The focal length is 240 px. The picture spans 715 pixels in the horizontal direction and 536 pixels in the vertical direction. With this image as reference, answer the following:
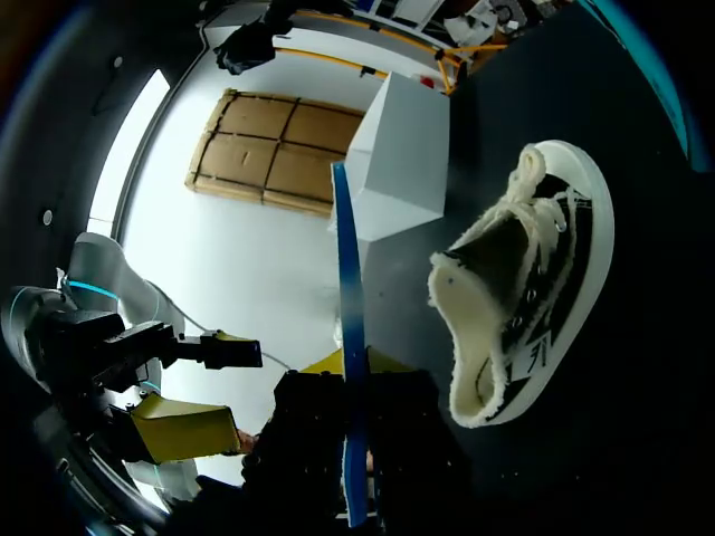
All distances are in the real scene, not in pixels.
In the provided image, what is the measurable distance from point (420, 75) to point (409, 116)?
195.5 cm

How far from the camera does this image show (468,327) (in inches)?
7.11

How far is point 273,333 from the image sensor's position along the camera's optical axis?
144.9cm

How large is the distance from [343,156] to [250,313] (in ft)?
3.88

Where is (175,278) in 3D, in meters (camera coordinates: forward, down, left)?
(1.260, 0.091, 1.258)

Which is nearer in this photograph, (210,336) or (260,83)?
(210,336)

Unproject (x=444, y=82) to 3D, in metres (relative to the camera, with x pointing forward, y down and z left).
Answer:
(1.556, -1.660, -0.765)

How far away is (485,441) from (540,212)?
22.3 centimetres

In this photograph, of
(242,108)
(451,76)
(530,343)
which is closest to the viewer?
(530,343)

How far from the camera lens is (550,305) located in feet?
0.36

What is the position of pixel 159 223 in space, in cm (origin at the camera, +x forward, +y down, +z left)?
(122.2, -29.8, 143.8)

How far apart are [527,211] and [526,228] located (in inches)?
0.43

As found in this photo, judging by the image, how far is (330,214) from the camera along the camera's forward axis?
1.41m

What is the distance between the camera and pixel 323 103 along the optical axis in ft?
4.50

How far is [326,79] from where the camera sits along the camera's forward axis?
56.43 inches

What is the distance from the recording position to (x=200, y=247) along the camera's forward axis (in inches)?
51.80

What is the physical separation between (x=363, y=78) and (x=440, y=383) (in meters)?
2.05

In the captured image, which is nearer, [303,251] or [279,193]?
[279,193]

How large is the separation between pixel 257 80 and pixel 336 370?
215.1 centimetres

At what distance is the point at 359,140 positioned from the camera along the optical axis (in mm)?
653

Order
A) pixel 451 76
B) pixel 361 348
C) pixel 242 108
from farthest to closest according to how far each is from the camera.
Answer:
pixel 451 76, pixel 242 108, pixel 361 348

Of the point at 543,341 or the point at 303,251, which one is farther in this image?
the point at 303,251

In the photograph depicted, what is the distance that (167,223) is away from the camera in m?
1.24
